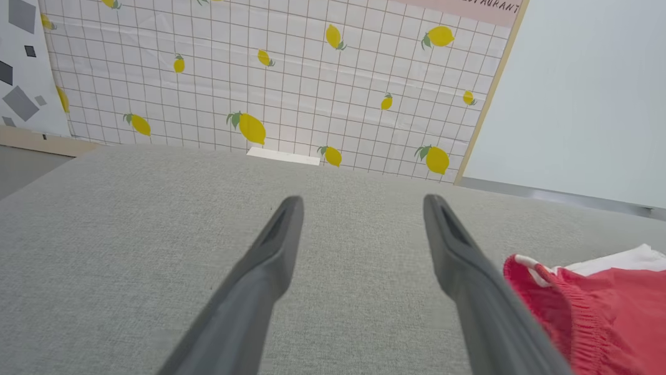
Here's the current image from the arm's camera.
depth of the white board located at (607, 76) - 92.6 cm
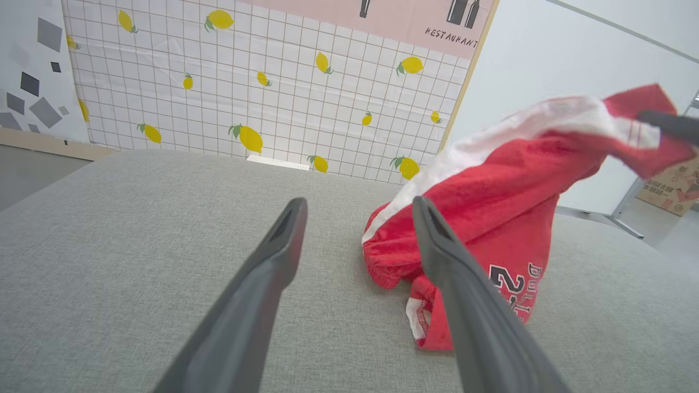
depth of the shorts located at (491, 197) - 21.7 cm
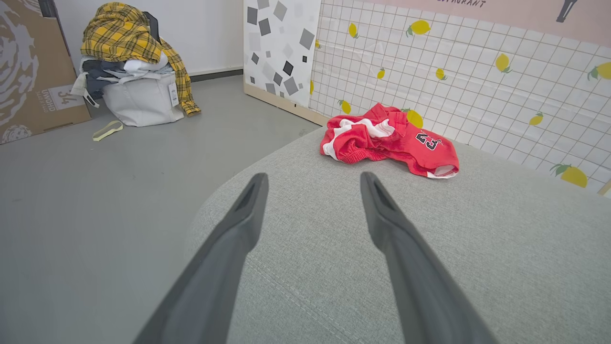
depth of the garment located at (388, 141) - 38.8 cm
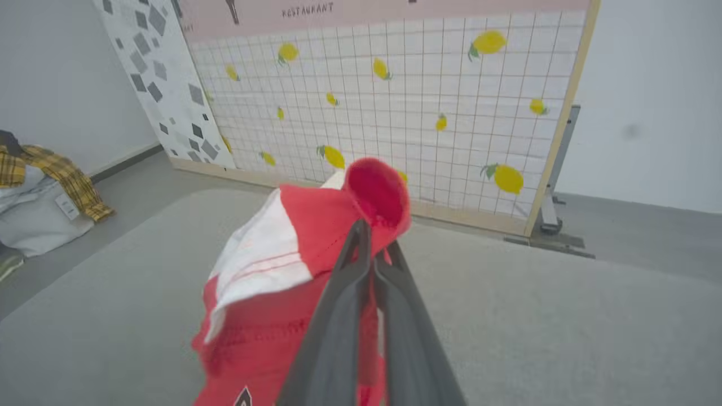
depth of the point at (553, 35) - 58.4 cm
